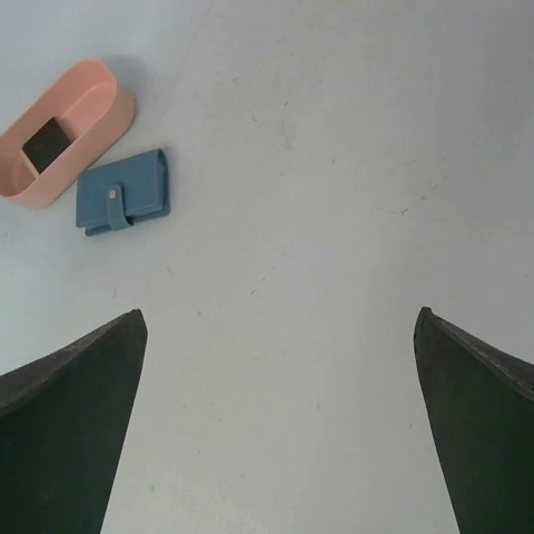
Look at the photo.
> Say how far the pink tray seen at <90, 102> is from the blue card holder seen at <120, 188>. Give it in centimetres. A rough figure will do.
16 cm
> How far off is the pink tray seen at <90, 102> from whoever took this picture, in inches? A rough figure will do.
23 in
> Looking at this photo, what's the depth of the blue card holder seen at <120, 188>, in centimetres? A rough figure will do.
51 cm
